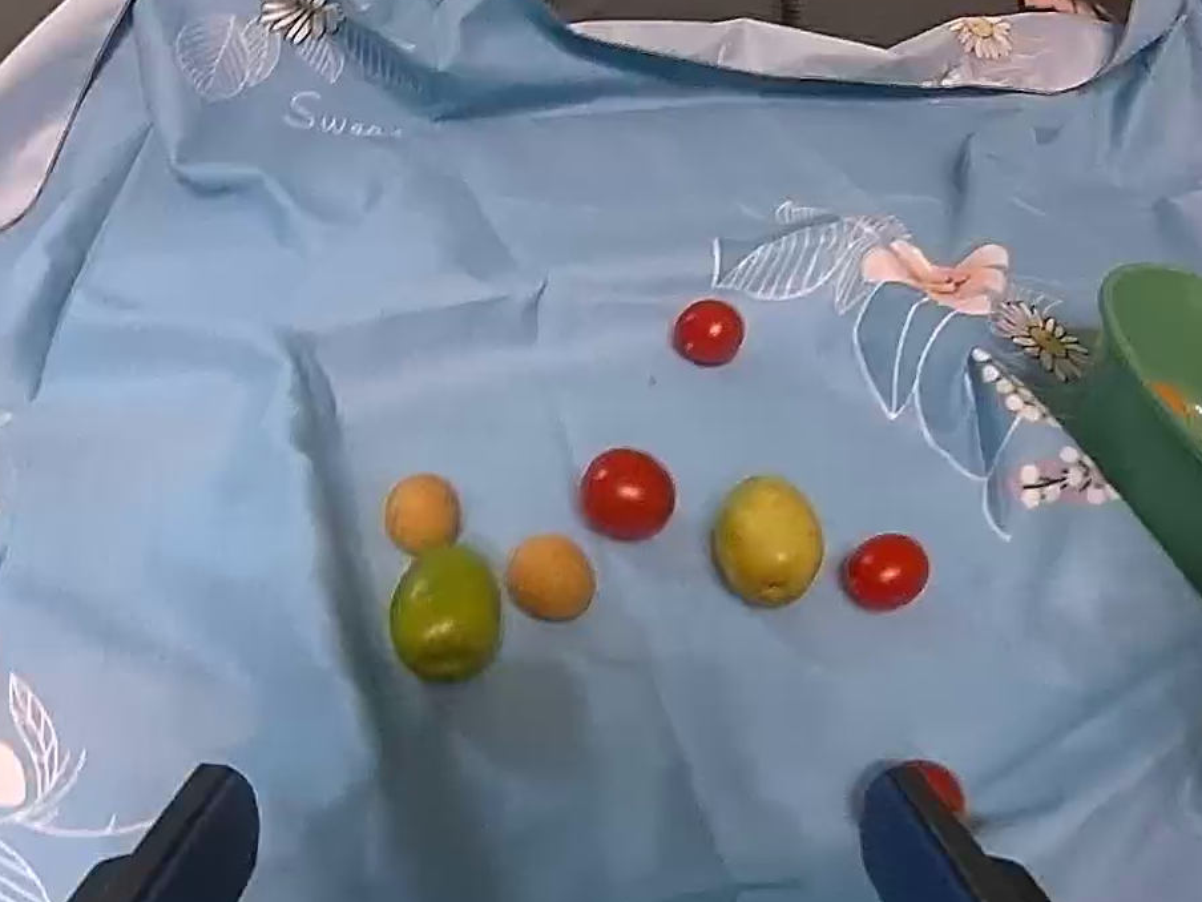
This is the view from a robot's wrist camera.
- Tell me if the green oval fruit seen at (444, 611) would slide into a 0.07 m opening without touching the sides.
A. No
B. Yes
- B.
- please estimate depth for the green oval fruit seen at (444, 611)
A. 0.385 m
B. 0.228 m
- B.
